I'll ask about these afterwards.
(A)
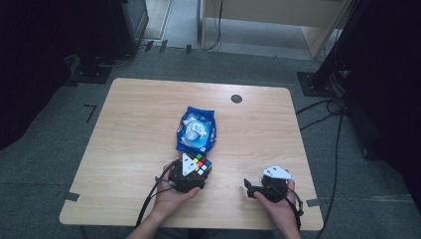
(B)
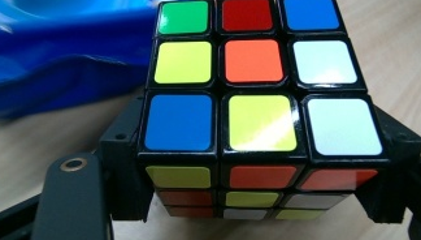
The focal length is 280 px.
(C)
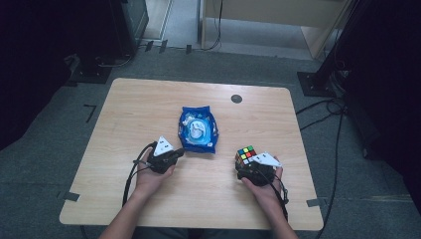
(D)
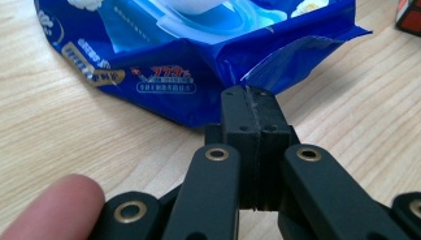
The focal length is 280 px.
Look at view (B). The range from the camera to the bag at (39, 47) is eleven centimetres.
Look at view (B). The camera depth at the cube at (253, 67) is seven centimetres.
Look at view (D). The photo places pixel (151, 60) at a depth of fourteen centimetres.
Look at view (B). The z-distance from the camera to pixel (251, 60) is eight centimetres.
